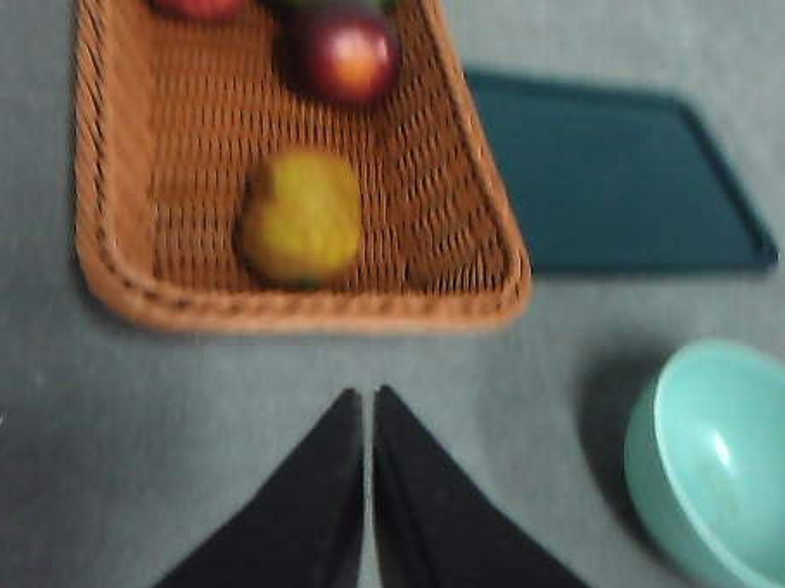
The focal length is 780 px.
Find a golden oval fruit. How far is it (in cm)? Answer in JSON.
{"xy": [299, 217], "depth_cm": 33.8}
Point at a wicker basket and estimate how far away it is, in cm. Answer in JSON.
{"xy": [132, 153], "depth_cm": 35.0}
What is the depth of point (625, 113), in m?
0.576
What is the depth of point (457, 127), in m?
0.409
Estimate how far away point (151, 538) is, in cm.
29.5
